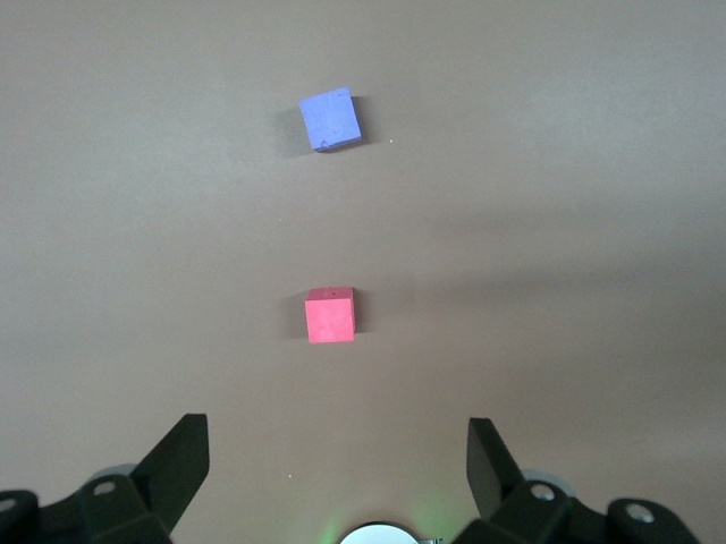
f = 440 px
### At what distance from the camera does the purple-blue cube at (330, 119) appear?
Around 0.525 m

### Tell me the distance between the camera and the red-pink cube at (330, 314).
Around 0.577 m

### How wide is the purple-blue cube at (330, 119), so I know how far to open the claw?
Around 0.062 m

